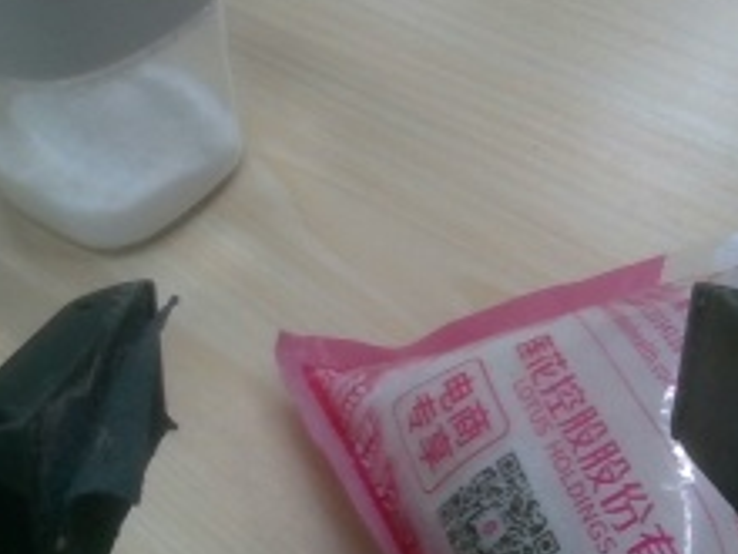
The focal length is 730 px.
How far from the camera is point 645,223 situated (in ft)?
0.80

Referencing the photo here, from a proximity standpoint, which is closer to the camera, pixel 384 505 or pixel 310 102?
pixel 384 505

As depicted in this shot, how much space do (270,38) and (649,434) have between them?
0.764 feet

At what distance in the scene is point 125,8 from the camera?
172 mm

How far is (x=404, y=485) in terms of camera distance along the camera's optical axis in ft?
0.51

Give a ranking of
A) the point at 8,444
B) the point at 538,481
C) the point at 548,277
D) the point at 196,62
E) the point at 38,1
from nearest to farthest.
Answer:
the point at 8,444 < the point at 538,481 < the point at 38,1 < the point at 196,62 < the point at 548,277

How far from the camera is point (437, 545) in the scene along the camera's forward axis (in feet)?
0.47

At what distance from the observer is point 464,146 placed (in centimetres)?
26.5

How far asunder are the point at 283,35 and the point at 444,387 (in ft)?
0.66

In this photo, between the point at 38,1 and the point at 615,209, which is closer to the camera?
the point at 38,1

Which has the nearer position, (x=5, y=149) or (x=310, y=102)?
(x=5, y=149)

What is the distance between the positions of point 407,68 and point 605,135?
82mm

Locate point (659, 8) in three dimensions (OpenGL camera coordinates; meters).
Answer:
(0.130, 0.120, -0.328)

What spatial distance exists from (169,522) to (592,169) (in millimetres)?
181

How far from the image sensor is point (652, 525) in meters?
0.12

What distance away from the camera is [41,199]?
218mm

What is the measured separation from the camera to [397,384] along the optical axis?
16.7 cm

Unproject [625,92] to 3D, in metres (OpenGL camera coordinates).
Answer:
(0.101, 0.073, -0.288)

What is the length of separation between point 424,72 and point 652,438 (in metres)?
0.20

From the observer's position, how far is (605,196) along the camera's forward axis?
251 millimetres

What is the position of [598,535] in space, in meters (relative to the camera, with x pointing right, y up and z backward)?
(0.038, -0.043, -0.122)

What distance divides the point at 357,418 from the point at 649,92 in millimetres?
193

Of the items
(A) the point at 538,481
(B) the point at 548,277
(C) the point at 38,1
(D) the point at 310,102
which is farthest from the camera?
(D) the point at 310,102
